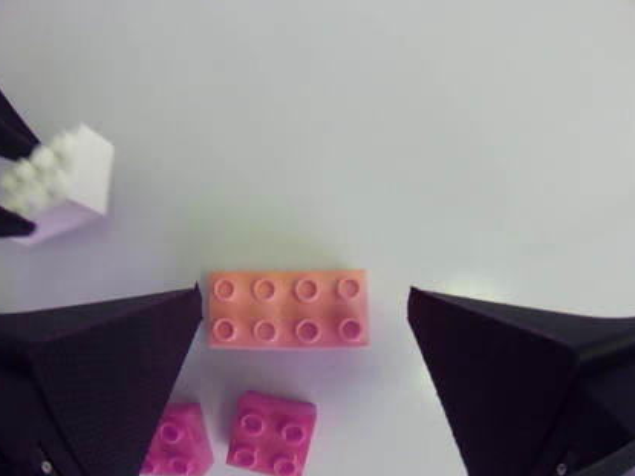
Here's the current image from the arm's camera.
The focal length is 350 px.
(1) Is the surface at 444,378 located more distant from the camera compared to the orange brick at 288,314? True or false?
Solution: False
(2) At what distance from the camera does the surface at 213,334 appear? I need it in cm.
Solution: 13.1
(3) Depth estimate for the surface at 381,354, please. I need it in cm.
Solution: 14.6
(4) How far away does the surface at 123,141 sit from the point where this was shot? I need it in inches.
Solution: 6.7
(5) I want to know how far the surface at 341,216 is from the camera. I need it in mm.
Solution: 160
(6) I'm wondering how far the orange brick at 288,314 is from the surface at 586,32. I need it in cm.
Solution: 33.8
